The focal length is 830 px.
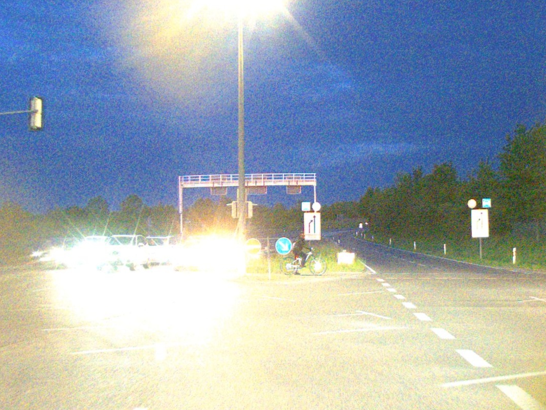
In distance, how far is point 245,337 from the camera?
524 inches

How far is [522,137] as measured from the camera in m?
59.0

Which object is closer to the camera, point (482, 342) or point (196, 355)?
point (196, 355)

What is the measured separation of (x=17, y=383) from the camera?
9.01 m

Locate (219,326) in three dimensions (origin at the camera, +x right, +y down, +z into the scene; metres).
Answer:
(-0.96, 2.07, 14.87)

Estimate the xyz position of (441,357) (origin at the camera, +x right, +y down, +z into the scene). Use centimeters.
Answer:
(226, 194, 1087)

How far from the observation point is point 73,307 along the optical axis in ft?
62.9

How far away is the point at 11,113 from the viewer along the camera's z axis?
110 feet

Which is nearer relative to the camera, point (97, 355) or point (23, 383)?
point (23, 383)

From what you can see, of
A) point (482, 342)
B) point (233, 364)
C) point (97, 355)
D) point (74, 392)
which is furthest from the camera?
point (482, 342)

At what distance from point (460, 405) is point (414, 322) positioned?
8.05 metres

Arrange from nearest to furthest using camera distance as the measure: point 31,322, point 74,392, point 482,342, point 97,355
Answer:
point 74,392
point 97,355
point 482,342
point 31,322

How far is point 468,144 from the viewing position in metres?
61.8

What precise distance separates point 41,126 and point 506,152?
37.3 m

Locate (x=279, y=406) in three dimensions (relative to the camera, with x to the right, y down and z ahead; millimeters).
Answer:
(59, 1786, 7648)

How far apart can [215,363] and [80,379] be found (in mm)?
1816

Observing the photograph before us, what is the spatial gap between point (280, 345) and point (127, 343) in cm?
231

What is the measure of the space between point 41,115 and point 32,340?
74.1ft

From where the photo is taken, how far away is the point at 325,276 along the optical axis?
1264 inches

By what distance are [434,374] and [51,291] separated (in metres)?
17.6

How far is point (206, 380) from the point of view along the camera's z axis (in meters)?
9.17

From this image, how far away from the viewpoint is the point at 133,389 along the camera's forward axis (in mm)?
8639
